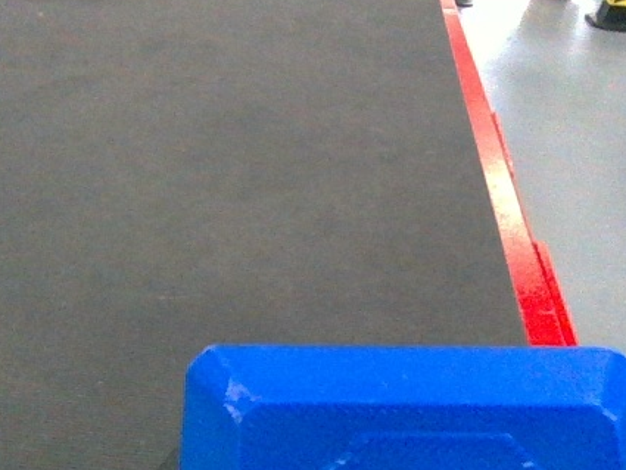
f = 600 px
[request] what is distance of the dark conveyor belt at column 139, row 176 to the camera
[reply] approximately 22.8 inches
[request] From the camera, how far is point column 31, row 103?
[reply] approximately 27.4 inches
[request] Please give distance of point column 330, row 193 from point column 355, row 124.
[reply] approximately 6.3 inches
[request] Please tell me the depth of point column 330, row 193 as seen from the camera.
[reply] approximately 22.6 inches
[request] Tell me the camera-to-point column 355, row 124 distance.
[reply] approximately 27.7 inches
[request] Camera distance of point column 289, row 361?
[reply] approximately 2.6 inches
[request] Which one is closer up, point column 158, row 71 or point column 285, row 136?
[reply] point column 285, row 136
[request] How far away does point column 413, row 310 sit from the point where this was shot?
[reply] approximately 17.3 inches
